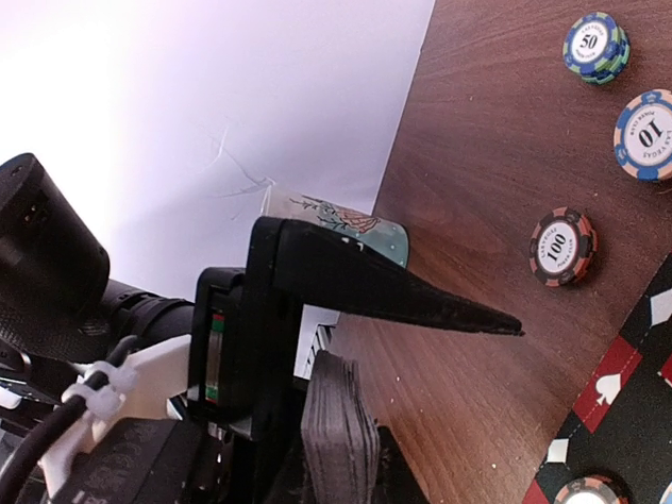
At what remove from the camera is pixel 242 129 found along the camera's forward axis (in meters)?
0.449

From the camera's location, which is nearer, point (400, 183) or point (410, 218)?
point (410, 218)

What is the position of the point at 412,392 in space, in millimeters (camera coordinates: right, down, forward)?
(63, 117, 281)

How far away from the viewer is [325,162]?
1.587 ft

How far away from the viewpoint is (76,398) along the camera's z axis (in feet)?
0.200

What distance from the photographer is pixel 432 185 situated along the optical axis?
1.042ft

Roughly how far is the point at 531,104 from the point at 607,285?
13.0cm

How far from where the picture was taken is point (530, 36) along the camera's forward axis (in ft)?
0.657

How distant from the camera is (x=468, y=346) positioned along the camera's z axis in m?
0.227

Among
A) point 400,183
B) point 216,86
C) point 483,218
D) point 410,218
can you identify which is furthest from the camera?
point 216,86

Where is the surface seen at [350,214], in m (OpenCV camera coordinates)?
(0.013, -0.035, 0.332)

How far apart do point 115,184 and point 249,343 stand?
1.567ft

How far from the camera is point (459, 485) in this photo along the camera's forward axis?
0.194 m

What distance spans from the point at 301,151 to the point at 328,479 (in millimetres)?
450

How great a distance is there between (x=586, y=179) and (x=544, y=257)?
0.157 feet

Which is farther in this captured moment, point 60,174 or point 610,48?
point 60,174

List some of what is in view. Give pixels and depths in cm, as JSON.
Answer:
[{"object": "deck", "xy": [336, 425], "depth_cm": 8.4}]

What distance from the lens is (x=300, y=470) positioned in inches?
2.57
